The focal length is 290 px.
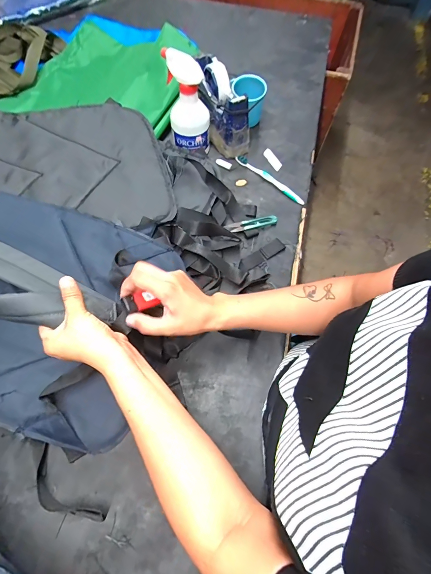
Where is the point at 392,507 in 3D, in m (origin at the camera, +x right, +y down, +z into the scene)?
(0.096, 0.119, 0.164)

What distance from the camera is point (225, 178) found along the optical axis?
1.926 feet

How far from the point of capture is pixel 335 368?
0.851ft

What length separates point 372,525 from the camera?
0.165m

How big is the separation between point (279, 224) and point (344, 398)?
0.374m

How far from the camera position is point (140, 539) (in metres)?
0.368

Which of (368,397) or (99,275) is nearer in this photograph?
(368,397)

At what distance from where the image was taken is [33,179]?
466mm

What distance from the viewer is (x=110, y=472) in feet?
1.295

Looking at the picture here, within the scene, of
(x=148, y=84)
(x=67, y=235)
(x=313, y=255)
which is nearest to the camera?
(x=67, y=235)

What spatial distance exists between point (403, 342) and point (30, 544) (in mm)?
477

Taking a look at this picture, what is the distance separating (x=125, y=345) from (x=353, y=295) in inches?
11.13

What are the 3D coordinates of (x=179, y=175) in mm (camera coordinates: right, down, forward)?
(-70, -219, 547)

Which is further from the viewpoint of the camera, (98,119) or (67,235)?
(98,119)

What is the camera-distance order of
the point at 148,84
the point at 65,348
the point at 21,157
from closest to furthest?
1. the point at 65,348
2. the point at 21,157
3. the point at 148,84

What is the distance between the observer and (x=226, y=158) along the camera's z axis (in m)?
0.622

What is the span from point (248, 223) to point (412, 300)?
0.348m

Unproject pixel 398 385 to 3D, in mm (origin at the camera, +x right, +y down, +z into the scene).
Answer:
(131, 70, 212)

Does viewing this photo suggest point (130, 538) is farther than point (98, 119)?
No

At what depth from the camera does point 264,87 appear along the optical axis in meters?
0.598

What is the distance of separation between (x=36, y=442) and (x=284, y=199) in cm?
57.8

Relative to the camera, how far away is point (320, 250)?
1.483m

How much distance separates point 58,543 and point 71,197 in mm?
474
